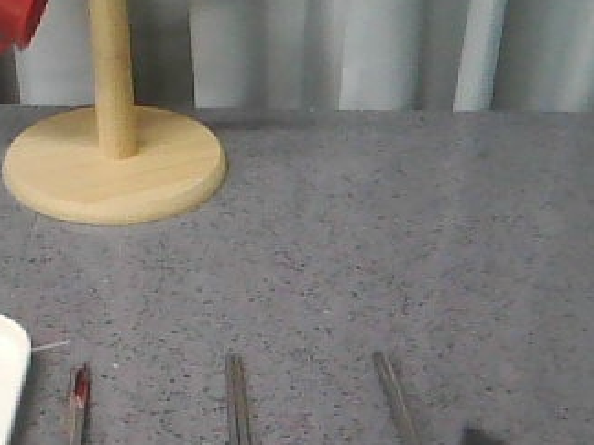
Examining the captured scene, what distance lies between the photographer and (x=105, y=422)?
0.416 m

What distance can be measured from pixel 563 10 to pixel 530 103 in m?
0.076

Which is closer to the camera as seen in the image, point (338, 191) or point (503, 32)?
point (338, 191)

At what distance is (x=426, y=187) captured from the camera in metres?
0.616

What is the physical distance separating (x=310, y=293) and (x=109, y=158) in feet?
0.602

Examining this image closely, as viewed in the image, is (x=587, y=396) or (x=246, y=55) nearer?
(x=587, y=396)

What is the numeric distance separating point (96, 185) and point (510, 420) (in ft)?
0.968

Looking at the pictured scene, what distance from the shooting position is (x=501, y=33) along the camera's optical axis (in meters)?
0.709

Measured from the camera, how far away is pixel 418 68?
71.8 centimetres

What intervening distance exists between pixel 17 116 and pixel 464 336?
1.245ft

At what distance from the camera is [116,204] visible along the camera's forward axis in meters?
0.558

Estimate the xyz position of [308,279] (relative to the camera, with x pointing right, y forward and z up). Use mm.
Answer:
(7, 520, -33)

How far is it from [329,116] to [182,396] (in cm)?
32.5

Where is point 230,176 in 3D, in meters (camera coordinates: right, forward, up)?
(-0.046, 0.615, 0.031)

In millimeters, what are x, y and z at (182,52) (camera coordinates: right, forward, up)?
(-89, 710, 132)

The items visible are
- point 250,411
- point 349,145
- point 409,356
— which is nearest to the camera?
point 250,411

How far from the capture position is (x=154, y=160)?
604 millimetres

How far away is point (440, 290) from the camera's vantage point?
51.8 cm

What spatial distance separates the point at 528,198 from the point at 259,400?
267mm

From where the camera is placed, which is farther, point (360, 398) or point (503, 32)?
point (503, 32)

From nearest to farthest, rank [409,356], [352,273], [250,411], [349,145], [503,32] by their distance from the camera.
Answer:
[250,411] → [409,356] → [352,273] → [349,145] → [503,32]

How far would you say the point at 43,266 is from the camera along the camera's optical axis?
1.695 feet

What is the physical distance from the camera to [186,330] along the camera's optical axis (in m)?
0.476
